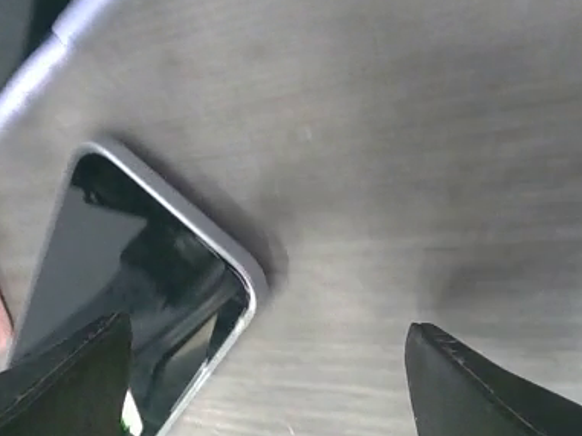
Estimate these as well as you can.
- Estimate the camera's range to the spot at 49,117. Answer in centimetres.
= 18.8
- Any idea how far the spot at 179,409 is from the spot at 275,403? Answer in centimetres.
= 3.6
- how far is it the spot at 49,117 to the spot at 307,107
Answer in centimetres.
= 8.9
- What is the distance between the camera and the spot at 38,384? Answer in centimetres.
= 9.4
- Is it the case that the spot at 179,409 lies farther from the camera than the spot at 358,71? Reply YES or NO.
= YES
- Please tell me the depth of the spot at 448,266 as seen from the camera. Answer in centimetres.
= 15.0
